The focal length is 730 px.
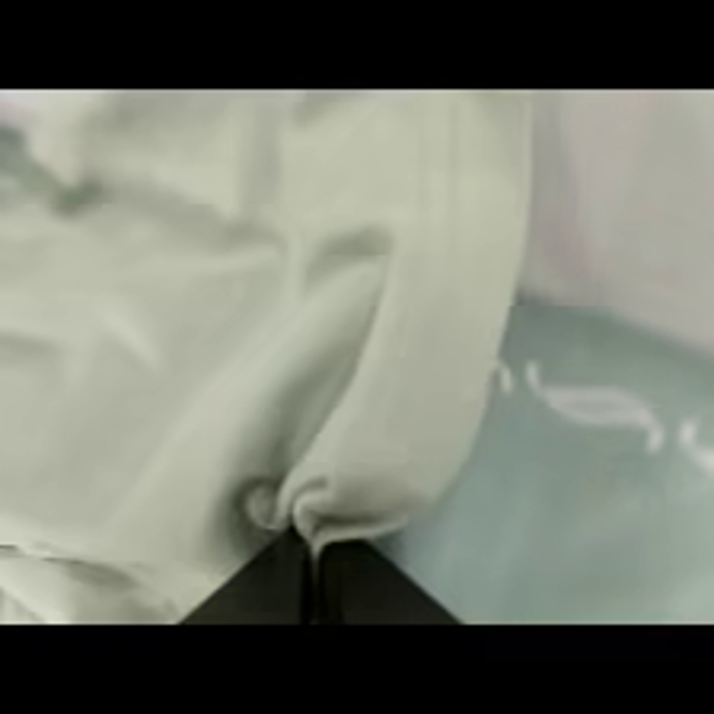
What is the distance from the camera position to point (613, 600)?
0.176 m

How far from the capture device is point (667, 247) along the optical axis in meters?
0.138

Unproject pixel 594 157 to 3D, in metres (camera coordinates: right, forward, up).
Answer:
(0.054, 0.138, 0.045)

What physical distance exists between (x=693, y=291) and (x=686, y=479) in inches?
1.72

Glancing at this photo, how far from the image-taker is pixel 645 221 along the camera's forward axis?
5.44 inches

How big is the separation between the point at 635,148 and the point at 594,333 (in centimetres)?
3.9

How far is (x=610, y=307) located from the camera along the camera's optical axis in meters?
0.152

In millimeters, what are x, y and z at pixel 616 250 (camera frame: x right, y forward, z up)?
(60, 144, 29)

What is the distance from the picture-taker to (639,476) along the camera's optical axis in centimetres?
16.5

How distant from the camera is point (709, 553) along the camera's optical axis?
6.33 inches

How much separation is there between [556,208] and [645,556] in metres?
0.082

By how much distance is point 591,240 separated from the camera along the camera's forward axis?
14.6 centimetres

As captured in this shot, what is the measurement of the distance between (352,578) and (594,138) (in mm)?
98

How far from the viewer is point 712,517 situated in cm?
15.8

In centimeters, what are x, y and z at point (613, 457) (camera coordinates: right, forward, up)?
(6.9, 16.7, -1.4)

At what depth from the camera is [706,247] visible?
0.134 m

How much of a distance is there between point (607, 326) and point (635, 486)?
0.039m
